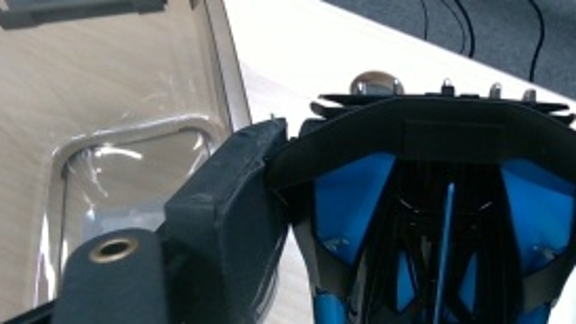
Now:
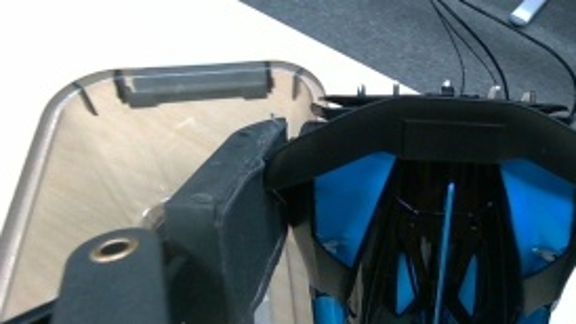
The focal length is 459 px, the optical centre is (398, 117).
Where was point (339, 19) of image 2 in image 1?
out of view
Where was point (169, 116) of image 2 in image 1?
[57, 41]
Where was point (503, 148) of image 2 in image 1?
on the gripper
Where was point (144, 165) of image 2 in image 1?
[41, 98]
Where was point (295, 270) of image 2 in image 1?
hidden
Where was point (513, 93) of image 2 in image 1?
[478, 32]
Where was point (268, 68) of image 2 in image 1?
out of view
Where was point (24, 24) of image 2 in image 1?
out of view
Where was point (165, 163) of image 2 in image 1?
[67, 96]
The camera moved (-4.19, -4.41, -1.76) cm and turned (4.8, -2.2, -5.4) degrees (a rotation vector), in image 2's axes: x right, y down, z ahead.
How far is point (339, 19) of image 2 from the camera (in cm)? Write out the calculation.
In image 1: out of view, so can't triangulate
Depth by eye ≈ 157.2 cm
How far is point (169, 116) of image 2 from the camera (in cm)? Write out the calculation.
In image 1: (57, 41)
Lens distortion: small
With the camera's turn undone = (57, 41) rotated by (-4.8, 2.2, 5.4) degrees = (94, 52)
Parallax in x = 94 - 169 = -75 px
Pixels from centre = 94 - 398 = -304 px
Depth = (focal length * move right - pixels from centre * move ahead) / parallax = (459 * (-4.19) - (-304) * (-1.76)) / (-75) = (-1923.21 - 535.04) / (-75) = -2458.25 / (-75) = 32.8 cm
